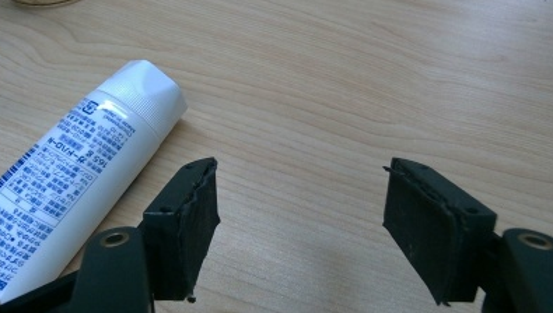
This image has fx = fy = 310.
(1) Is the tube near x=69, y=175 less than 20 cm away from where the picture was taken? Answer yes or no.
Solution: Yes
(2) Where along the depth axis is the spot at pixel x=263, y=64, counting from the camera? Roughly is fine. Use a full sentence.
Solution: Measured from the camera, the spot at pixel x=263, y=64 is 20 cm away.
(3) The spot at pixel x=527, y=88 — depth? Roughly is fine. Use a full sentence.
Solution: Relative to the camera, the spot at pixel x=527, y=88 sits at a depth of 20 cm.
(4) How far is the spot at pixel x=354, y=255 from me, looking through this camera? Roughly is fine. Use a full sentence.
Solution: Seen from the camera, the spot at pixel x=354, y=255 lies at a depth of 14 cm.
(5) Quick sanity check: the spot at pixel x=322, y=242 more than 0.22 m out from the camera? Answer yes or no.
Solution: No
